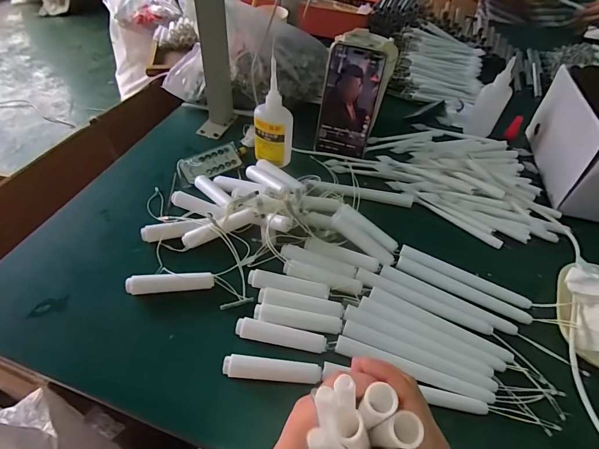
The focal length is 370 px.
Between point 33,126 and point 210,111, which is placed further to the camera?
point 33,126

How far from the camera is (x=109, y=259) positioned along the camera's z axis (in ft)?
1.404

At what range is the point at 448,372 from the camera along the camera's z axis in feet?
1.189

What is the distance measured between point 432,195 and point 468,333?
20.4 cm

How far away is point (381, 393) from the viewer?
0.648ft

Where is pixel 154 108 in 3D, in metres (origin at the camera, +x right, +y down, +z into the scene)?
(-0.427, -0.343, 1.083)

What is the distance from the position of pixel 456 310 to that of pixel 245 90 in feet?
1.506

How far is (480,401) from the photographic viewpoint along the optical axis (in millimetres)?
342

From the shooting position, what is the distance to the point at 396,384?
250 millimetres

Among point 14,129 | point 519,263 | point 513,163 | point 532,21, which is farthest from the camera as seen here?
point 14,129

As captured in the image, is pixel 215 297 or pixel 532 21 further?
pixel 532 21

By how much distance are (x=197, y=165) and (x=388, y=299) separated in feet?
1.059

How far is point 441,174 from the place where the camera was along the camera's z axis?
21.06 inches

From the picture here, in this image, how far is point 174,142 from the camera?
580 millimetres

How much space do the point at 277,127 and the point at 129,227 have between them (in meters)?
0.234

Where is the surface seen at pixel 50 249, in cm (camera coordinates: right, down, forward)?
(-29.1, 2.9, 42.9)

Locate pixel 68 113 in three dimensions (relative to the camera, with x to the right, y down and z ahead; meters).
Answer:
(-1.276, -0.615, 2.032)

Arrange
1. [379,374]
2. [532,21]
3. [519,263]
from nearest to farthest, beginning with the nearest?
[379,374] < [519,263] < [532,21]

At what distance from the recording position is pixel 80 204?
47.9 cm

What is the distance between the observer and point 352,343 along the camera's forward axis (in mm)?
370

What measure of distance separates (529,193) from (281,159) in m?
0.364

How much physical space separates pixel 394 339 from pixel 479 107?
0.443 m

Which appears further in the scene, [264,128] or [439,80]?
[439,80]
